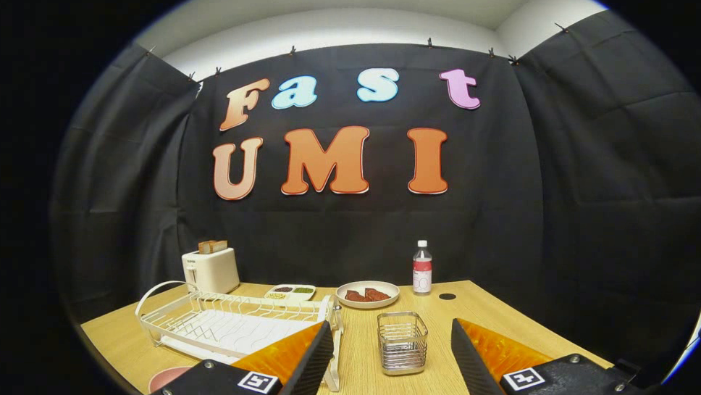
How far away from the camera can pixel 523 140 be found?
80.6 cm

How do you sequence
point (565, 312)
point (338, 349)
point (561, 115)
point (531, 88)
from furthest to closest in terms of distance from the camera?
point (531, 88)
point (561, 115)
point (565, 312)
point (338, 349)

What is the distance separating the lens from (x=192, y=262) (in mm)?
570

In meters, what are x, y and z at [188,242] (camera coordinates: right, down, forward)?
(-0.805, 0.210, 0.948)

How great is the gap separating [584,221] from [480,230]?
17.80 inches

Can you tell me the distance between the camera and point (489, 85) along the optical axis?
2.919ft

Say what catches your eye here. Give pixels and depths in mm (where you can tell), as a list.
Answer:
- pink plate (167, 378)
- basket (403, 343): 273 mm
- rack (239, 321): 448 mm

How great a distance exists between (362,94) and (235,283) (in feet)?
3.273

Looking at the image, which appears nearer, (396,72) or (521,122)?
(521,122)

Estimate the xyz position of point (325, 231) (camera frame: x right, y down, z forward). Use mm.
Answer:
(-97, 146, 893)

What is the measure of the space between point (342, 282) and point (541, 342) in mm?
724

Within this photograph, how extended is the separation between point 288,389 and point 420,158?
918 mm

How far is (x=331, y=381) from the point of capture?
0.757 feet

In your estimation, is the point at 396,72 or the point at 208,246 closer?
the point at 208,246

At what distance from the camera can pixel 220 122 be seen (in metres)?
1.043

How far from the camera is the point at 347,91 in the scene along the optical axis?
3.197 ft

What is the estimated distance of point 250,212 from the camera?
3.097ft

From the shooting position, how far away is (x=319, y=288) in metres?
0.784
